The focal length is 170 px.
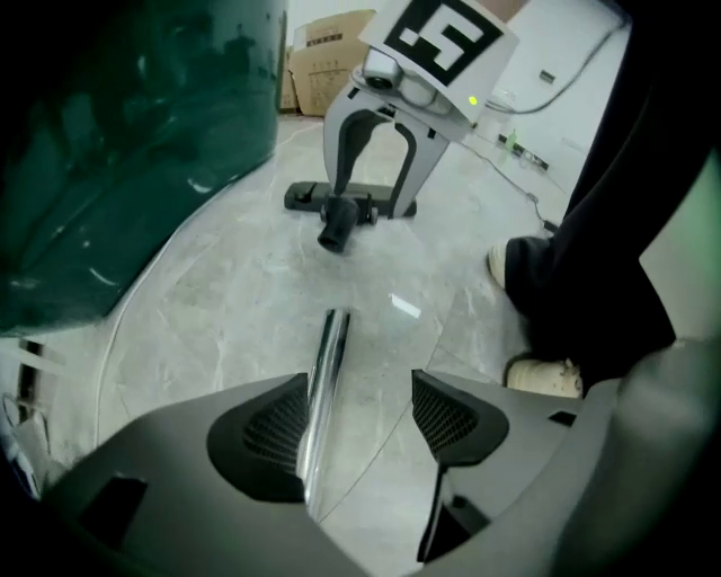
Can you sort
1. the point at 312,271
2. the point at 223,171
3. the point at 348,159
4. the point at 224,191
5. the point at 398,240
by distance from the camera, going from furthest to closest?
the point at 224,191, the point at 223,171, the point at 398,240, the point at 312,271, the point at 348,159

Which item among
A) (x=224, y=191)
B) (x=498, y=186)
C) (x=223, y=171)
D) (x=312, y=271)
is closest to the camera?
(x=312, y=271)

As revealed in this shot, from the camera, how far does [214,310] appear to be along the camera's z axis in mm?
202

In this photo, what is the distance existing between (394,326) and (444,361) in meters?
0.074

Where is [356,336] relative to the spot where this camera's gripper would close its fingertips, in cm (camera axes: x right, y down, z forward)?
(-1.1, 0.2, 8.6)

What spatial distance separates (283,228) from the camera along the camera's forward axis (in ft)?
0.923

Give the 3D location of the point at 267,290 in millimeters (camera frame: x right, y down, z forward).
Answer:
(-127, 1, 221)

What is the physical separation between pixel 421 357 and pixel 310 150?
0.683m

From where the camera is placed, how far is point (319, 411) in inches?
5.84

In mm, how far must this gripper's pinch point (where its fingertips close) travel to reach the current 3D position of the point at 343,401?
86

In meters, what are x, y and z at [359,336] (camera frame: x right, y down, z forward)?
(0.001, 0.055, 0.197)

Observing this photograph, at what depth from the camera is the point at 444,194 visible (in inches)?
14.66

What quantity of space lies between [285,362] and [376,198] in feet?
0.973

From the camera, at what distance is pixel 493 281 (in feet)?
0.808

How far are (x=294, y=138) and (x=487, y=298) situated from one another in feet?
2.938

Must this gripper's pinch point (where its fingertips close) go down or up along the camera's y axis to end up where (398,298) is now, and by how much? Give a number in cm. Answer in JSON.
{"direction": "up", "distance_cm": 4.2}

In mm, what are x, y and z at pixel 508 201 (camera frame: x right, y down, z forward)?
(496, -294, 418)

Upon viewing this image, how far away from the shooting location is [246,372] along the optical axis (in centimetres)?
16.8

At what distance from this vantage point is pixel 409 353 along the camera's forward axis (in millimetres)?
188

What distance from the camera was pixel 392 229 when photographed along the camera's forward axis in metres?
0.289

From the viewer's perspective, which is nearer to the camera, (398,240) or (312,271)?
(312,271)

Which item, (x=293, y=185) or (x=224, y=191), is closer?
(x=293, y=185)

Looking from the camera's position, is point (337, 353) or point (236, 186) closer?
point (337, 353)

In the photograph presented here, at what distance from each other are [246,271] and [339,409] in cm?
23.2

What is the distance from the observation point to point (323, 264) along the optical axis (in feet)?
0.803

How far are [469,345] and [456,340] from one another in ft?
0.062

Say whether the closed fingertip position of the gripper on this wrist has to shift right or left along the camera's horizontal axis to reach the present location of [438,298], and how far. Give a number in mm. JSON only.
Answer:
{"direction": "right", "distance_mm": 104}
